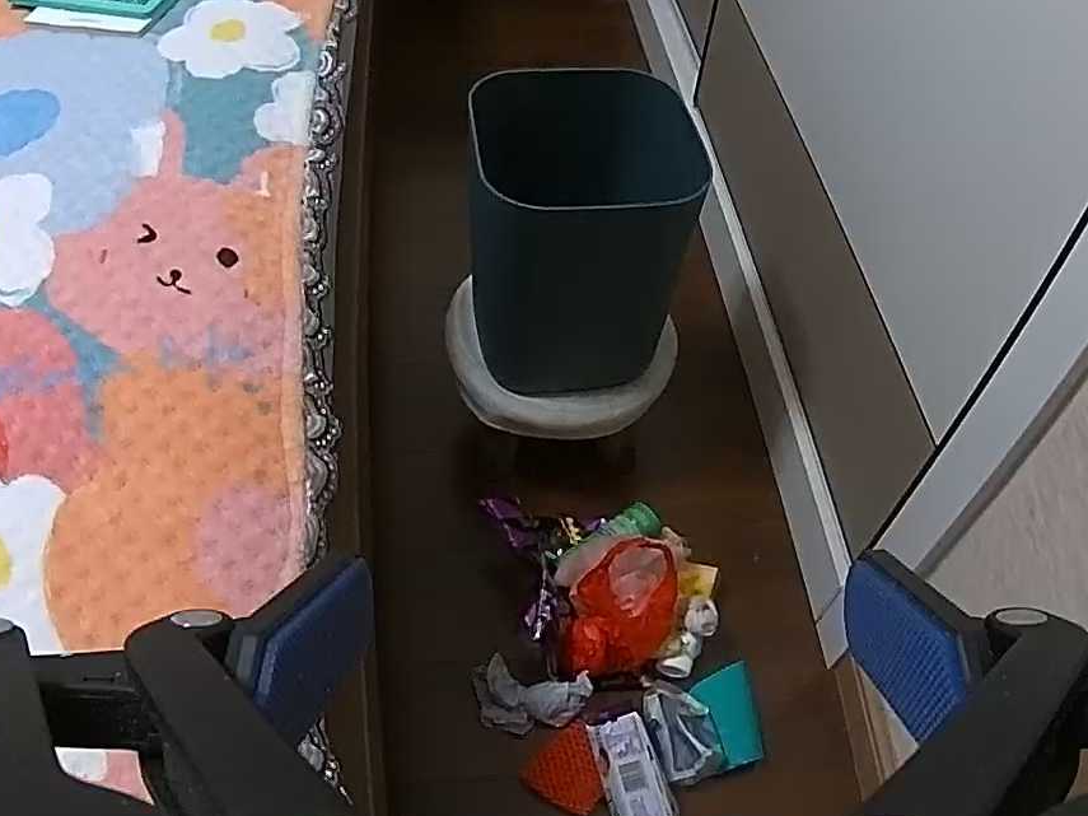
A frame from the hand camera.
Measured end to end, the dark teal wastebasket is approximately 0.341 m.
The camera sees the bed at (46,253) at a depth of 0.658 m.
The breadth of the dark teal wastebasket is about 0.209 m.
The dark teal wastebasket appears at a camera distance of 0.827 m.
